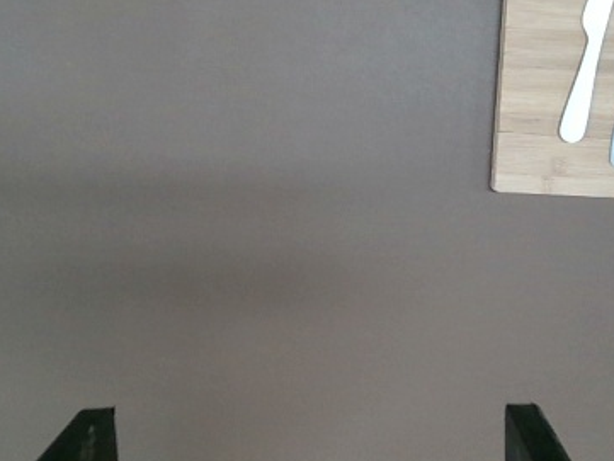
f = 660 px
**Question:** How far off is the surface at column 589, row 320 from whoever took this picture? Report lengths in inches.
**Answer:** 24.5

**Question:** How much is the distance from the surface at column 572, row 136 to the surface at column 383, row 72? Report lengths in inches.
**Answer:** 7.1

**Question:** Depth of the surface at column 201, row 206 from the viewer? Report lengths in inches.
**Answer:** 24.6

**Question:** Estimate the distance between the camera and the surface at column 613, row 230. Report lengths in inches.
**Answer:** 23.7

**Question:** Need depth of the surface at column 383, row 72 from the camera. Report lengths in inches.
**Answer:** 23.2

**Question:** If I'm looking through this camera, how far away is the surface at column 56, row 4? Report lengths in inches.
**Answer:** 23.5

**Question:** I need the actual distance from the surface at column 589, row 320 to the surface at column 375, row 245, not the on-screen one. Report lengths in inches.
**Answer:** 8.6

**Question:** Camera-to-surface at column 375, row 245 range? Report lengths in inches.
**Answer:** 24.5

